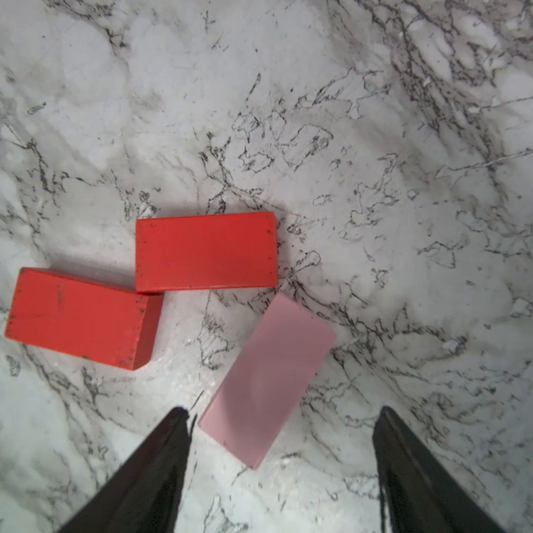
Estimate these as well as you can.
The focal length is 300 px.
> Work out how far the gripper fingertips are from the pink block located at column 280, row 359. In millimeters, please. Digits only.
29
